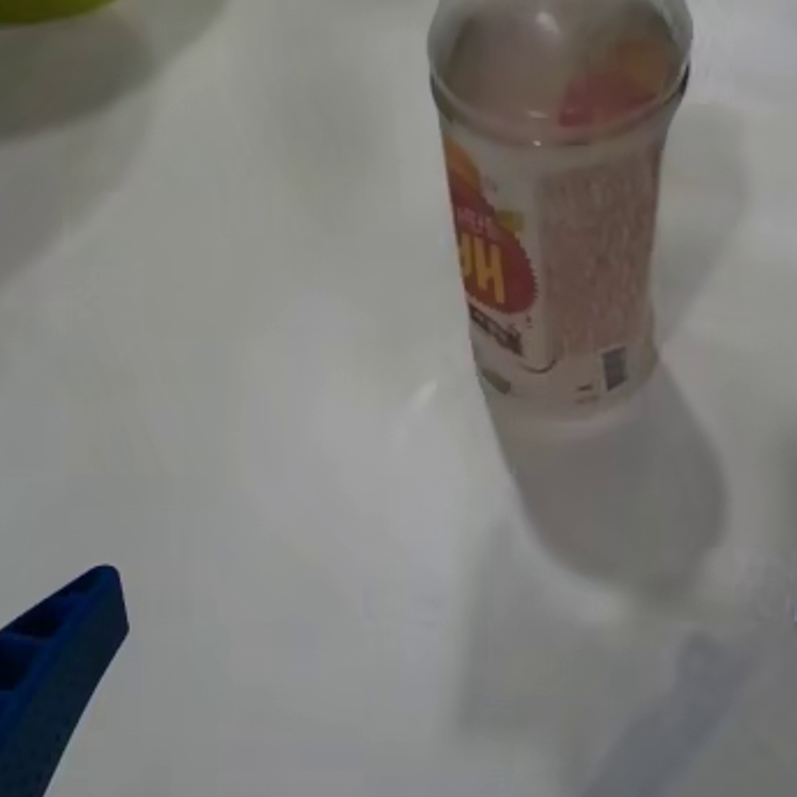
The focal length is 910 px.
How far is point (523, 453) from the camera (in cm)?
32.9
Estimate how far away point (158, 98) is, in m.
0.46
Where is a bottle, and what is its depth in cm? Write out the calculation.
Position in the image: (557, 65)
Edges: (433, 84), (684, 84)
Span in pixels = 684 - 433 = 251 px
True span ≈ 6.2 cm
Distance = focal length * true span / span in pixels = 910 * 6.2 / 251 = 22.5 cm
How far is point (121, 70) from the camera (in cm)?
47.3
